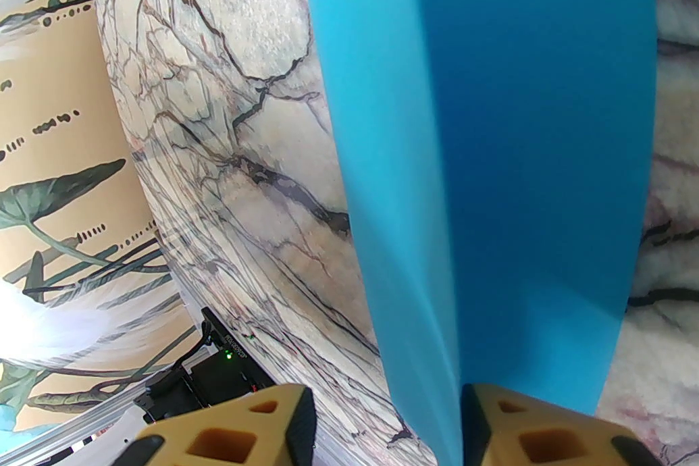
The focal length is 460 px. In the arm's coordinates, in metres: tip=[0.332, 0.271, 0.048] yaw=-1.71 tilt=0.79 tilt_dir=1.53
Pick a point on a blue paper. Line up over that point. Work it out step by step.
Blue paper: pixel (487, 41)
Spot straight below the gripper: (497, 313)
Error right in the image ≈ -0.012 m
Error up in the image ≈ 0.066 m
Image right, in the arm's axes = (cos(yaw), sin(yaw)) = (cos(-1.71), sin(-1.71)) = (-0.139, -0.990)
Image up, in the arm's axes = (-sin(yaw), cos(yaw)) = (0.990, -0.139)
Move = error right * image right + error up * image up = -0.012 * (-0.139, -0.990) + 0.066 * (0.990, -0.139) = (0.067, 0.003) m
Target = tip + move = (0.332, 0.271) + (0.067, 0.003) = (0.399, 0.274) m
Distance to move = sqrt(0.067^2 + 0.003^2) = 0.067 m
Lined up before moving (within 0.02 m)? 0.067 >= 0.02, so no
